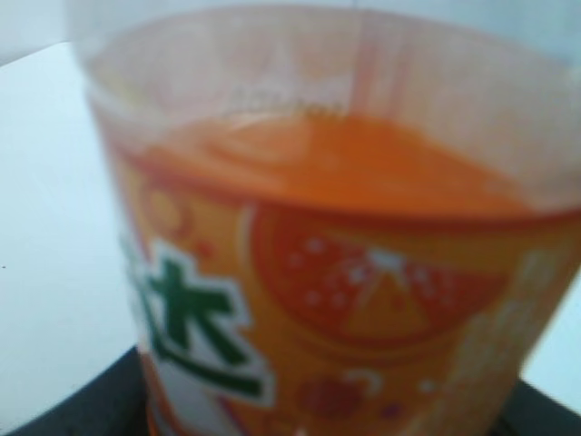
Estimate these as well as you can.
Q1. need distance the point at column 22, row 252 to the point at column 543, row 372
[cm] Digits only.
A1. 29.3

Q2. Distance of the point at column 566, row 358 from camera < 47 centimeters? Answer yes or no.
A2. Yes

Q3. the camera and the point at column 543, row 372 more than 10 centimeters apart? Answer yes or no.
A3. Yes

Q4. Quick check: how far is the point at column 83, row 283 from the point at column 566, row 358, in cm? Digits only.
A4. 26.0

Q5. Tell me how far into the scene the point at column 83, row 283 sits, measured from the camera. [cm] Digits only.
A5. 25.1

